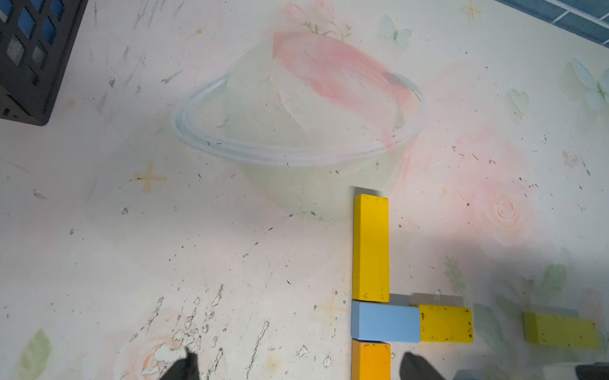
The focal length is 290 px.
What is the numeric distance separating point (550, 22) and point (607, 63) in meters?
0.114

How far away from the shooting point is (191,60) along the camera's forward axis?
27.1 cm

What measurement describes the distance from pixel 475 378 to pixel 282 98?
0.316 meters

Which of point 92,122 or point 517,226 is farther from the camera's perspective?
point 517,226

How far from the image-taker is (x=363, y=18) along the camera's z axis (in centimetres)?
35.0

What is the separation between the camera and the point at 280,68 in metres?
0.298

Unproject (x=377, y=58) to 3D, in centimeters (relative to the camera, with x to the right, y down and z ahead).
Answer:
(8.3, -14.1, 34.0)

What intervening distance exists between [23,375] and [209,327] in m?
0.117

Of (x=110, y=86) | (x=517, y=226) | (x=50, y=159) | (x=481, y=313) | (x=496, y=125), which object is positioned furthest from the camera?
(x=496, y=125)

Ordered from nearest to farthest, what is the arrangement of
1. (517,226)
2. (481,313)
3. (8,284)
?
1. (8,284)
2. (481,313)
3. (517,226)

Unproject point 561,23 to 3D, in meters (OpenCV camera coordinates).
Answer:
(0.418, -0.255, 0.488)

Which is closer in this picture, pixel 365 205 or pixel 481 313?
pixel 365 205

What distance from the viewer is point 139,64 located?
0.838 ft

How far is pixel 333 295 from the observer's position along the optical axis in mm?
259

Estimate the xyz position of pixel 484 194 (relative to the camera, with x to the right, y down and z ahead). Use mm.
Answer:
(207, 5, 341)

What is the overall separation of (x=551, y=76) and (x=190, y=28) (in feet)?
1.629

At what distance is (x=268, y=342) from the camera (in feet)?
0.768

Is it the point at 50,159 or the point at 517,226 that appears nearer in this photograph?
the point at 50,159

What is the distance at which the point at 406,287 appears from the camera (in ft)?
0.925

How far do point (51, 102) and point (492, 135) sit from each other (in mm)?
453

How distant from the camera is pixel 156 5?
27.3cm

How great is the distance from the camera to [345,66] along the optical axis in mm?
324

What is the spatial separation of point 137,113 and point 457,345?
1.164ft
